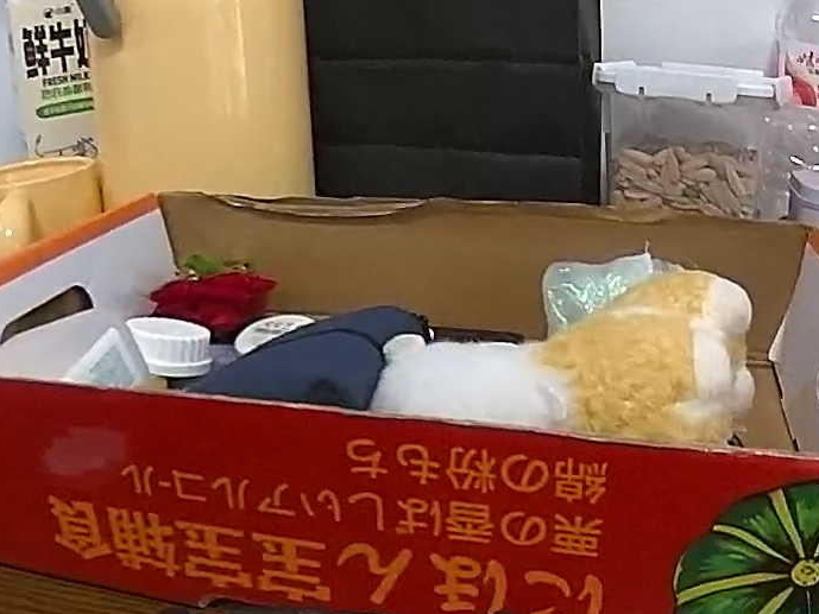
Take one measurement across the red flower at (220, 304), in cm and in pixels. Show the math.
Actual size ~ 5.3 cm
Endpoints: (153, 304), (265, 304)
Apparent size = 265 - 153 = 112 px
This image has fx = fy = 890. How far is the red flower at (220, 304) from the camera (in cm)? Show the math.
Depth = focal length * actual size / apparent size = 890 * 5.3 / 112 = 42.1 cm
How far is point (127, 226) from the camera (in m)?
0.421
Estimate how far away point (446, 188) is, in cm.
59.9
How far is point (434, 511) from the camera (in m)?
0.204
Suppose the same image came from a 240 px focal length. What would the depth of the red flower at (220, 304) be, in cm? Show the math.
Depth = focal length * actual size / apparent size = 240 * 5.3 / 112 = 11.4 cm
